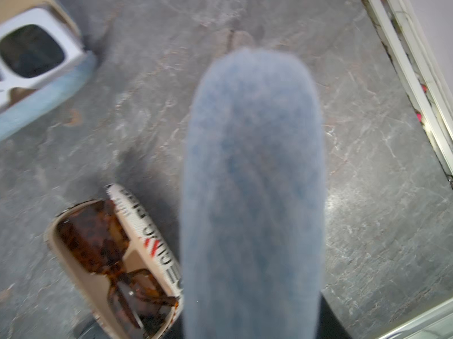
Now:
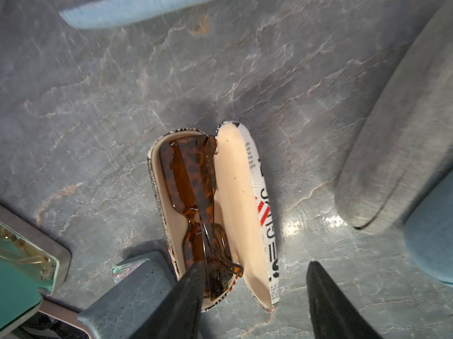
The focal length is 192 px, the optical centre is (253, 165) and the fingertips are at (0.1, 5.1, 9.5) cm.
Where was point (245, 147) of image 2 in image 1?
[120, 202]
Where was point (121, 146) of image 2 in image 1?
[39, 236]
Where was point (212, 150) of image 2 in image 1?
[111, 210]
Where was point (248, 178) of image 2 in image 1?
[130, 224]
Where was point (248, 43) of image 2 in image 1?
[114, 118]
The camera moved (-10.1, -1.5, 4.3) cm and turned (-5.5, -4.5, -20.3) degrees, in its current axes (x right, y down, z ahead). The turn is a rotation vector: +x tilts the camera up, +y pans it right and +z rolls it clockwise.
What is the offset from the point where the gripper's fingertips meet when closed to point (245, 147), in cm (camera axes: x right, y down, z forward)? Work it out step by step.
Same point in image 1: (120, 202)
Lens distortion: small
With the camera's turn undone = (120, 202) rotated by (5.5, 4.5, 20.3) degrees = (140, 139)
Disparity in x = 140 − 245 = -105 px
Pixels from centre = 140 − 253 = -113 px
Depth = (focal length × move right − pixels from centre × move ahead) ÷ disparity = (192 × (-10.1) − (-113) × 4.3) ÷ (-105) = (-1939.2 − (-485.9)) ÷ (-105) = -1453.3 ÷ (-105) = 13.8 cm
Right of the camera = (x − centre x) × depth ÷ focal length = (245 − 253) × 13.8 ÷ 192 = -0.6 cm
Down from the camera = (y − centre y) × depth ÷ focal length = (147 − 165) × 13.8 ÷ 192 = -1.3 cm
From the fingertips = (right, down, depth) − fingertips = (-0.6, -1.3, 13.8) − (0.1, 5.1, 9.5) = (-0.7, -6.4, 4.3) cm
Would the fingertips close on that exact spot? no
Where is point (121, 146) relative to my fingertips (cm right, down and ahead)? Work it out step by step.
Same point in image 1: (39, 236)
Lens distortion: small
With the camera's turn undone = (39, 236) rotated by (5.5, 4.5, 20.3) degrees = (65, 143)
Disparity in x = 65 − 121 = -56 px
Pixels from centre = 65 − 253 = -188 px
Depth = (focal length × move right − pixels from centre × move ahead) ÷ disparity = (192 × (-10.1) − (-188) × 4.3) ÷ (-56) = (-1939.2 − (-808.4)) ÷ (-56) = -1130.8 ÷ (-56) = 20.2 cm
Right of the camera = (x − centre x) × depth ÷ focal length = (121 − 253) × 20.2 ÷ 192 = -13.9 cm
Down from the camera = (y − centre y) × depth ÷ focal length = (146 − 165) × 20.2 ÷ 192 = -2.0 cm
From the fingertips = (right, down, depth) − fingertips = (-13.9, -2.0, 20.2) − (0.1, 5.1, 9.5) = (-14.0, -7.1, 10.7) cm
Would the fingertips close on that exact spot? no
